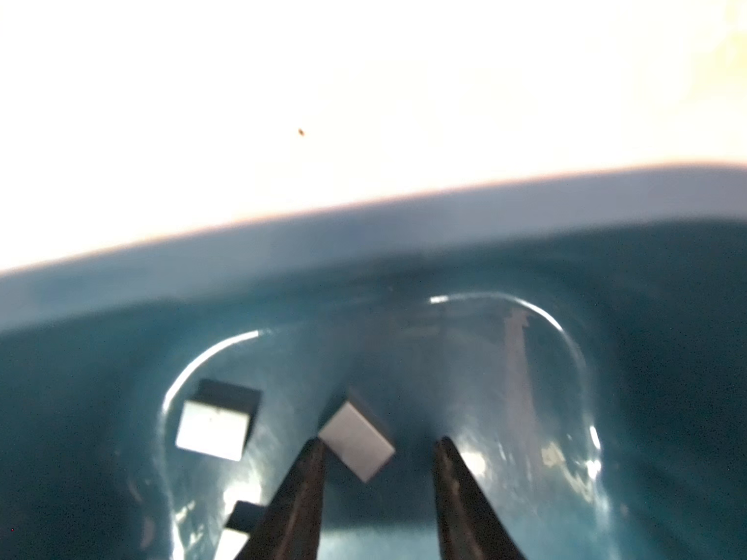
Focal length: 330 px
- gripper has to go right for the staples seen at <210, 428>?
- nope
